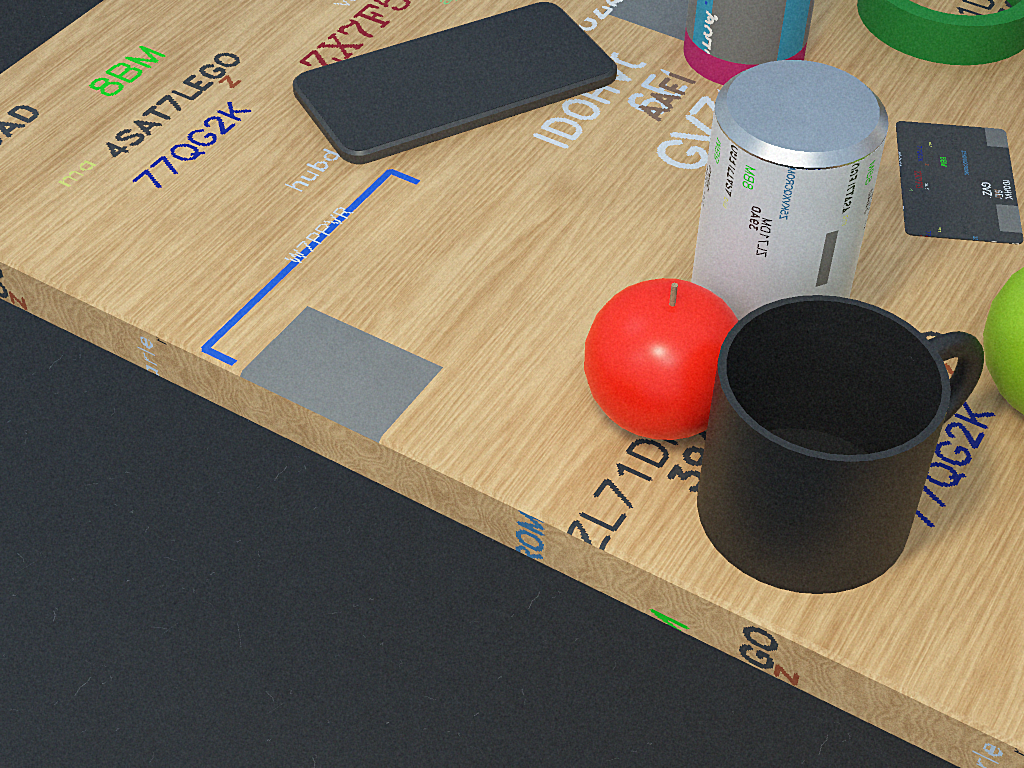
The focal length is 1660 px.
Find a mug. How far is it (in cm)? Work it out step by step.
Pixel: (830, 406)
Edges: (782, 588), (867, 304)
Apparent size = sqrt((867 - 782)^2 + (588 - 304)^2) = 296 px
Actual size ≈ 11.1 cm
Depth = focal length * actual size / apparent size = 1660 * 11.1 / 296 = 62.2 cm
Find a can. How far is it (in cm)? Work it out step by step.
Pixel: (787, 184)
Edges: (705, 181), (870, 203)
Apparent size = sqrt((870 - 705)^2 + (203 - 181)^2) = 166 px
Actual size ≈ 6.4 cm
Depth = focal length * actual size / apparent size = 1660 * 6.4 / 166 = 64.0 cm
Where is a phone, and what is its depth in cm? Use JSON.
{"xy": [452, 81], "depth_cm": 82.5}
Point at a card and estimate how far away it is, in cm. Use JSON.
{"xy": [957, 183], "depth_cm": 78.9}
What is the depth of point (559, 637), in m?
1.50
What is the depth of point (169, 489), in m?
1.62
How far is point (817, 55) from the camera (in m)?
0.86
